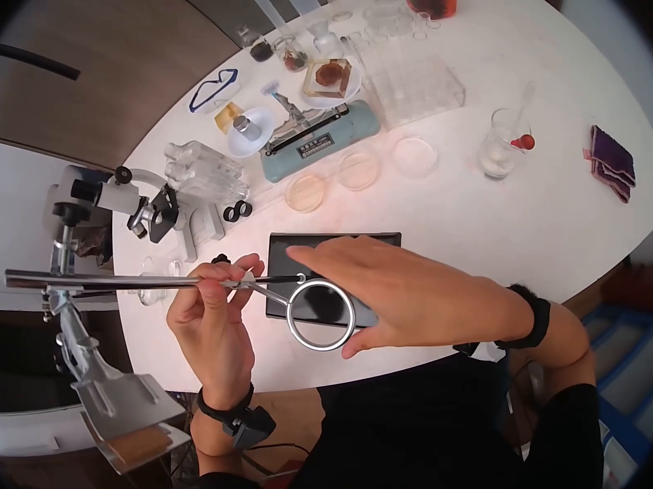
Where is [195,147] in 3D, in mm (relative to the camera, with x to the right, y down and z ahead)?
(-195, -148, 321)

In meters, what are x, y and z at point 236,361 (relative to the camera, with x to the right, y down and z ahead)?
(-0.076, 0.099, 0.186)

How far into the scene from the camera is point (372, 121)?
33.3cm

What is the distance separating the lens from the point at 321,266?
18.6cm

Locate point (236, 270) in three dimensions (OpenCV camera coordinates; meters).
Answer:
(-0.070, 0.020, 0.187)

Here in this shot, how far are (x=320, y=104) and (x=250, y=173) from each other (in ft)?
0.648

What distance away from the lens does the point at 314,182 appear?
36.6 cm

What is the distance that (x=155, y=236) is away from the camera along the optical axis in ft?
1.174

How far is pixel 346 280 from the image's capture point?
0.174 meters

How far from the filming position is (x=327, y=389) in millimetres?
511

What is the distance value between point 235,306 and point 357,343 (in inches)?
5.17

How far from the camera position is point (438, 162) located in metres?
0.307

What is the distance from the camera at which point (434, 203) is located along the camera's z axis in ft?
0.999

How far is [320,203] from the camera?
0.361 m

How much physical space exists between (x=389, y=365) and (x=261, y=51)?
2.192 feet
